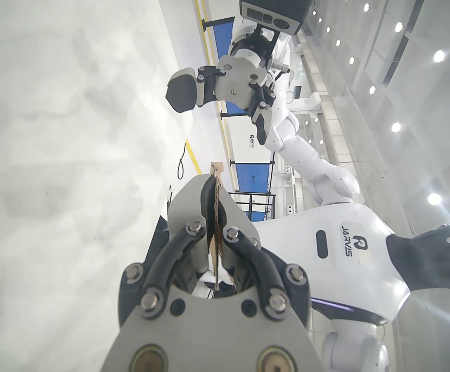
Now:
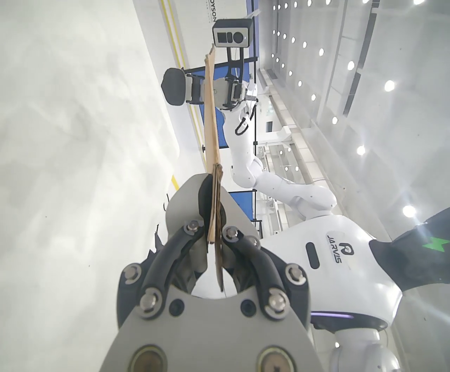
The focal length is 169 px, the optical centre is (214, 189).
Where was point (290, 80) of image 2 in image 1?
[327, 38]
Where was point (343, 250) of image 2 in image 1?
[356, 243]
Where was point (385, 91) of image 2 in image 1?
[433, 62]
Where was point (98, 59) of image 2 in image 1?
[97, 15]
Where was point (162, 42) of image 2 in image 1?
out of view
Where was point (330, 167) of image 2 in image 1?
[359, 144]
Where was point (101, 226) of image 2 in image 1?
[107, 201]
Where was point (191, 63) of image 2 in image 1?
[212, 14]
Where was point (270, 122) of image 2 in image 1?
[299, 87]
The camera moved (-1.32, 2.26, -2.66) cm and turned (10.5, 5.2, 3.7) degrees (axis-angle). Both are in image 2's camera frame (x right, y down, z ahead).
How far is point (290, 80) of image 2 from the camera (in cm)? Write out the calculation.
Match in image 1: (327, 38)
Lens distortion: too large to triangulate
Depth ~ 605.9 cm
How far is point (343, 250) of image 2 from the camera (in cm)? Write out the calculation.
Match in image 1: (356, 243)
Lens distortion: too large to triangulate
Depth ~ 39.1 cm
